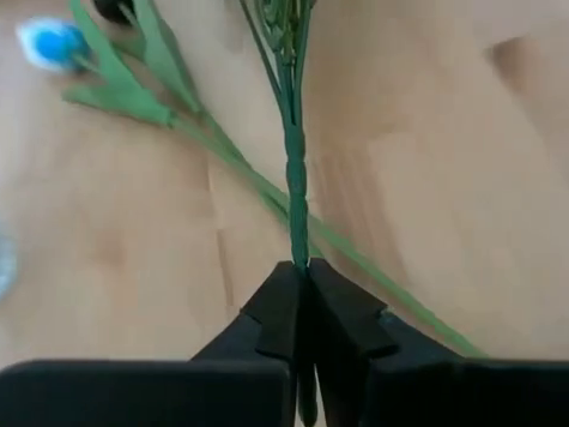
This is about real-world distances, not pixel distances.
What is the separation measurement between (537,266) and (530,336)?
25 mm

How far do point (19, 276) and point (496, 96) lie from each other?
24.4cm

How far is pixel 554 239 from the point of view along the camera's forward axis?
0.468ft

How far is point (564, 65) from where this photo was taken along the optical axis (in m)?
0.173

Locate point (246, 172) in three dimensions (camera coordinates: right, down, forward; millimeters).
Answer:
(-19, -20, 185)

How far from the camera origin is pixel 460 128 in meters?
0.171

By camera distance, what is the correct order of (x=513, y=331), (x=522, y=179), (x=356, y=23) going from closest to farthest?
(x=513, y=331), (x=522, y=179), (x=356, y=23)

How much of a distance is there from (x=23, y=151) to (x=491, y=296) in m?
0.262

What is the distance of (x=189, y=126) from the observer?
0.204 meters

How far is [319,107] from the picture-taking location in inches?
7.60

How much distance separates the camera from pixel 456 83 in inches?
7.12

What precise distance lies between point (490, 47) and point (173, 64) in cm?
16.1

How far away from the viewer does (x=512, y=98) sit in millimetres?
171

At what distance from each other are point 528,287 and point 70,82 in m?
0.275

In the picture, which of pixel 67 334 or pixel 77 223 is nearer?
pixel 67 334

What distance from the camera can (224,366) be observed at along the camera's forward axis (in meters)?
0.035

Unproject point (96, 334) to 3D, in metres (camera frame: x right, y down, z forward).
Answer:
(-0.084, 0.054, 0.167)

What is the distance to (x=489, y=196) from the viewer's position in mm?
155

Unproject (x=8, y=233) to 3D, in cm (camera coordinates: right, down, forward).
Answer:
(-15.2, 1.1, 20.5)

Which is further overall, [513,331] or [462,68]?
[462,68]

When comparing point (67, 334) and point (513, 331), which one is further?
point (67, 334)

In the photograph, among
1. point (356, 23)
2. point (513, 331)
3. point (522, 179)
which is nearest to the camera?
point (513, 331)

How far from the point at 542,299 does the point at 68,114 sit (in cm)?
26.1
